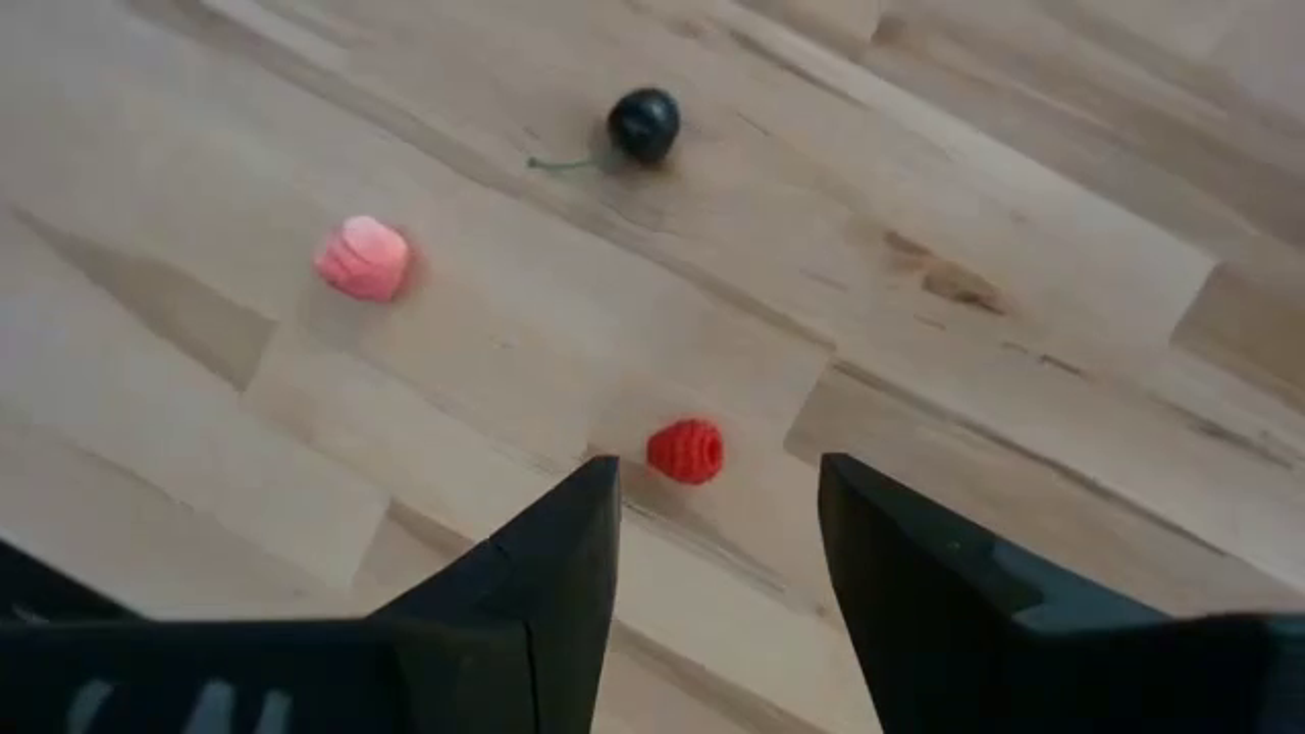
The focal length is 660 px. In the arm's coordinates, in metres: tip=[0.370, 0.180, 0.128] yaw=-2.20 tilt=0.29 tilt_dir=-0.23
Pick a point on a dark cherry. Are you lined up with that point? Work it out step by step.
Dark cherry: pixel (641, 119)
Going straight down, the gripper lands at: (740, 385)
Error right in the image ≈ -0.034 m
Error up in the image ≈ 0.090 m
Image right, in the arm's axes = (cos(yaw), sin(yaw)) = (cos(-2.20), sin(-2.20)) = (-0.589, -0.808)
Image up, in the arm's axes = (-sin(yaw), cos(yaw)) = (0.808, -0.589)
Move = error right × image right + error up × image up = -0.034 × (-0.589, -0.808) + 0.090 × (0.808, -0.589) = (0.093, -0.026) m
Target = tip + move = (0.370, 0.180) + (0.093, -0.026) = (0.463, 0.154) m
Length of the move = √(0.093² + (-0.026)²) = 0.097 m
Lined up (within 0.02 m)? 0.097 ≥ 0.02, so no
